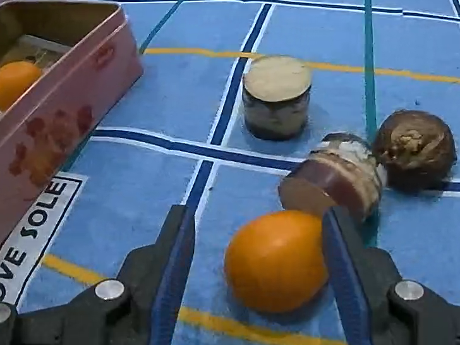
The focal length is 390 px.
From the image, the width of the small jar seen at [340, 172] is estimated at three centimetres.
From where the picture was taken, the orange fruit seen at [273, 263] is about eleven centimetres away.
